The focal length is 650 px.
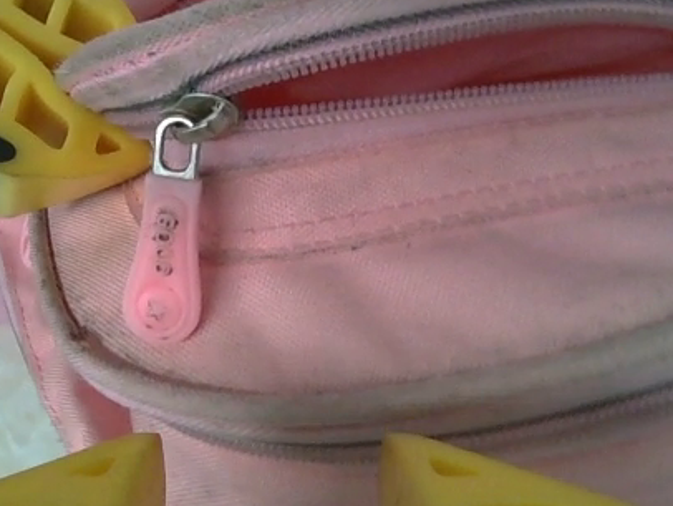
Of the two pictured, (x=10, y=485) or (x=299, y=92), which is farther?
(x=299, y=92)

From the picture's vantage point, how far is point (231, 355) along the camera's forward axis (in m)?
0.13

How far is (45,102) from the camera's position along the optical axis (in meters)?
0.13

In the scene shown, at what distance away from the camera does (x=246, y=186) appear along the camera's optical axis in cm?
13.3

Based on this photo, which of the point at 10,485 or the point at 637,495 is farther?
the point at 637,495

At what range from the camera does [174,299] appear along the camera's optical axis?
126 mm

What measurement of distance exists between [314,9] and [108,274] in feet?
0.24

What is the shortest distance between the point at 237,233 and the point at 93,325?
1.46 inches

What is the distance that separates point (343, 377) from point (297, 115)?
5.3 cm

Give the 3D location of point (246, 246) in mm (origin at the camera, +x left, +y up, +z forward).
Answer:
(19, 1, 133)

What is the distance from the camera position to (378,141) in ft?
0.45

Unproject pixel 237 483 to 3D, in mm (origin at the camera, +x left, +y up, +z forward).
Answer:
(20, -46, 131)

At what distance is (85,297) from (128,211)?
22mm

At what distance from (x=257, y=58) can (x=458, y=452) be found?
0.232ft

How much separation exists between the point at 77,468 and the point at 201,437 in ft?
0.17

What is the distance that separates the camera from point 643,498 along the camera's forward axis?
13.7 cm

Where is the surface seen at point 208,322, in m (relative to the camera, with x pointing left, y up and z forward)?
(0.026, -0.014, 0.131)

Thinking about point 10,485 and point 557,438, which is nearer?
point 10,485

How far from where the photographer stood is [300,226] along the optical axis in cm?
13.4

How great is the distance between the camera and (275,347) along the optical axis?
0.424ft

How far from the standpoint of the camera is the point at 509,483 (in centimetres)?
7.8
